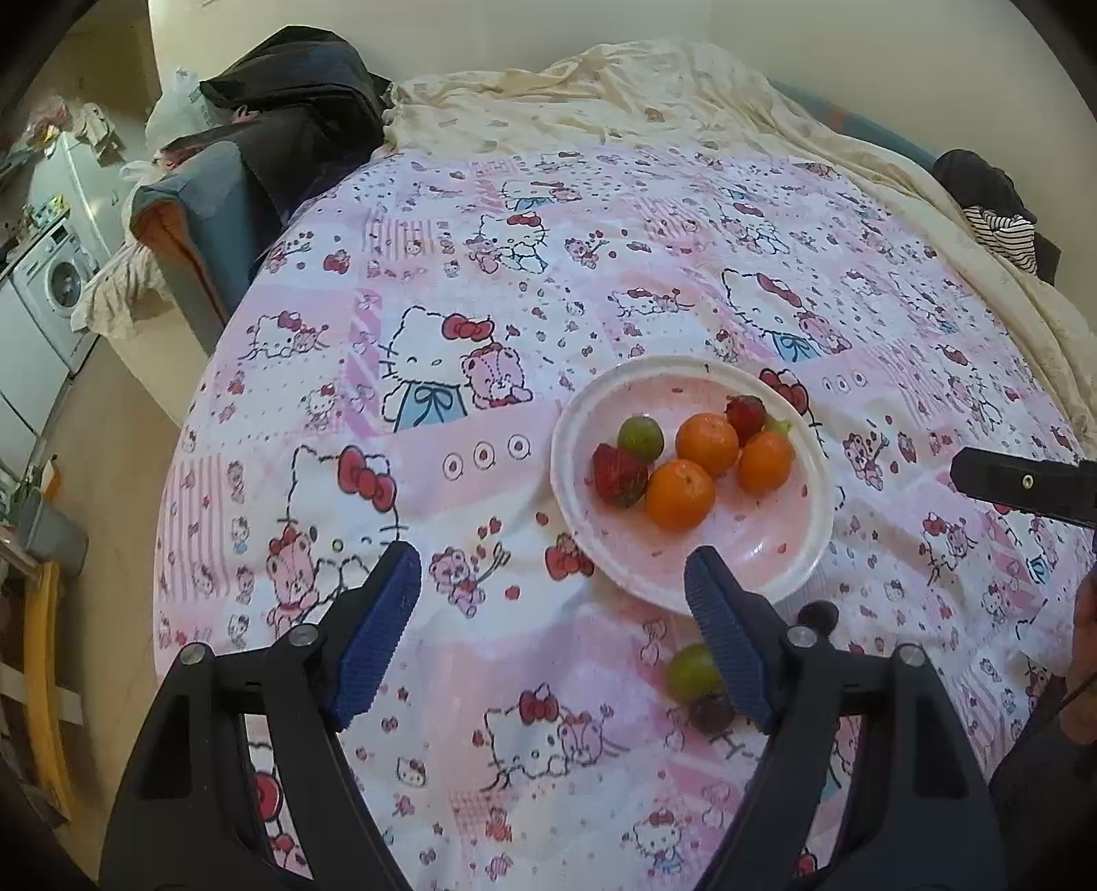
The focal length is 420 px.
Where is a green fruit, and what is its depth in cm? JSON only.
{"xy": [642, 434], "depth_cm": 27.2}
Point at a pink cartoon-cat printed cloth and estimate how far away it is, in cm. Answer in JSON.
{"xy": [386, 384], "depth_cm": 29.6}
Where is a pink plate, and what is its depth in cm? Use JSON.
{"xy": [775, 539], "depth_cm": 25.0}
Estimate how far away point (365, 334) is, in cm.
31.7
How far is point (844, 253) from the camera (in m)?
0.46
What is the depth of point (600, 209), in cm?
47.7
